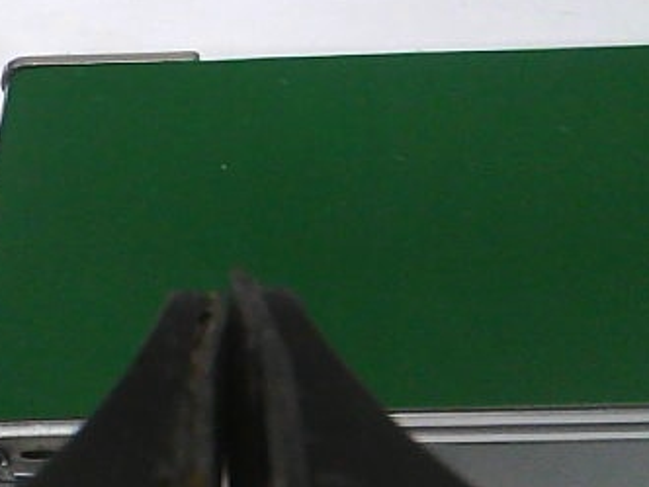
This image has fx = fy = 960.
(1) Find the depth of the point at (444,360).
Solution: 30.8 centimetres
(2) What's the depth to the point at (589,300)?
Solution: 32.3 centimetres
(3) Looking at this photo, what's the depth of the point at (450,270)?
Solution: 32.7 centimetres
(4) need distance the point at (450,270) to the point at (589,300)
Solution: 4.4 centimetres
